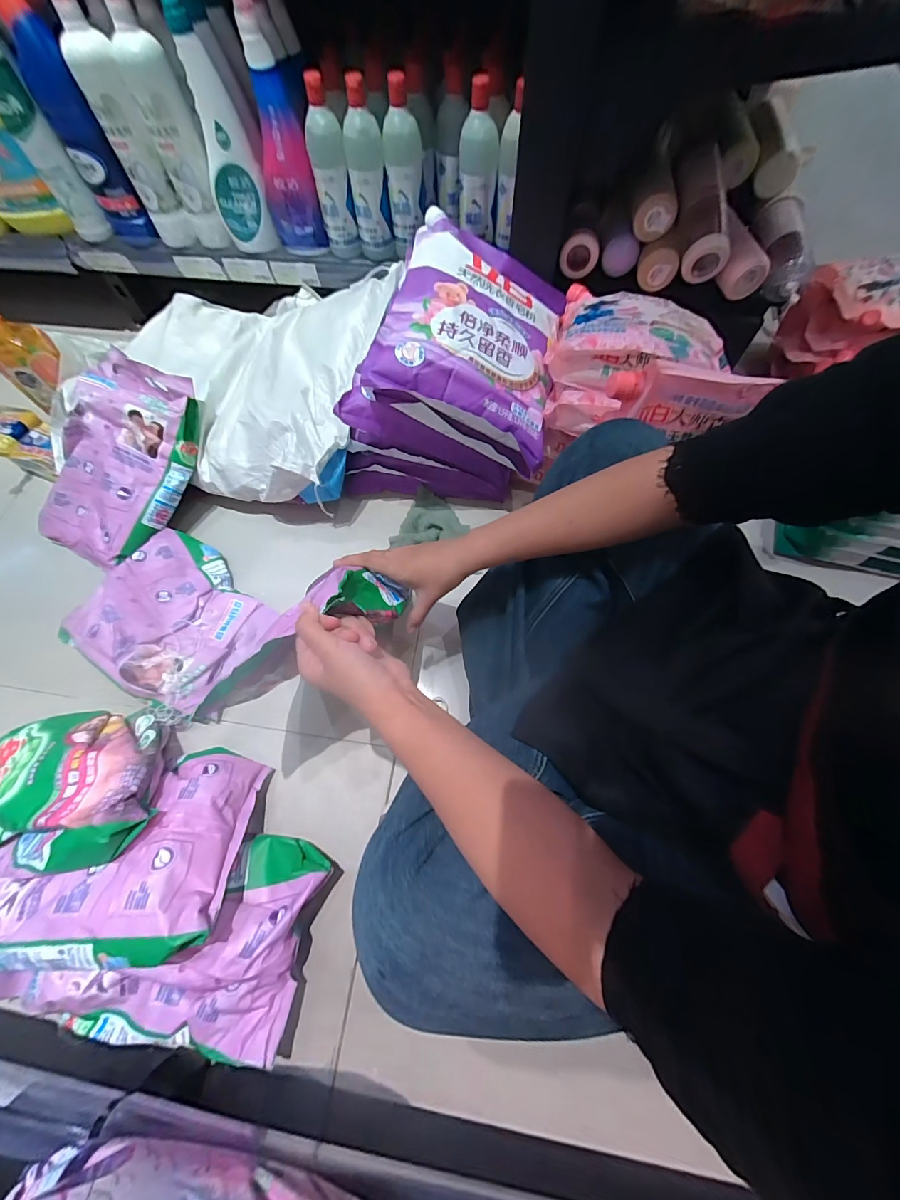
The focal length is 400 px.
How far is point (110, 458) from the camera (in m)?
0.610
